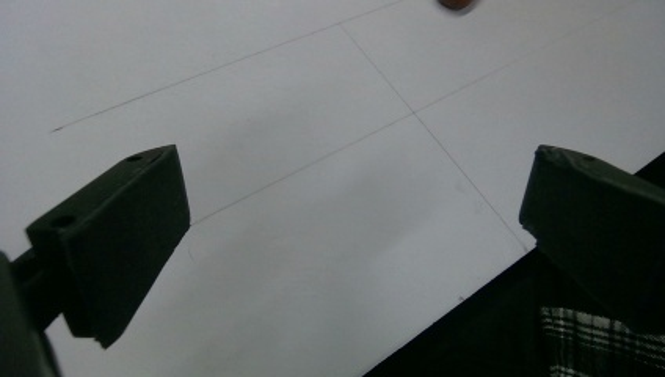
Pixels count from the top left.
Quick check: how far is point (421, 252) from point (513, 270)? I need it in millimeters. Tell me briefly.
The direct distance between point (421, 252) and point (513, 270) works out to 53 mm.
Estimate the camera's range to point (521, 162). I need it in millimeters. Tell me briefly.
Along the camera's viewing axis, point (521, 162) is 216 mm out.
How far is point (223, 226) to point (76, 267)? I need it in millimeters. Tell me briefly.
The real-world distance between point (223, 226) and point (76, 267) is approximately 130 mm.
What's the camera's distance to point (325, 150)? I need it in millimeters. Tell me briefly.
The depth of point (325, 150) is 207 mm.
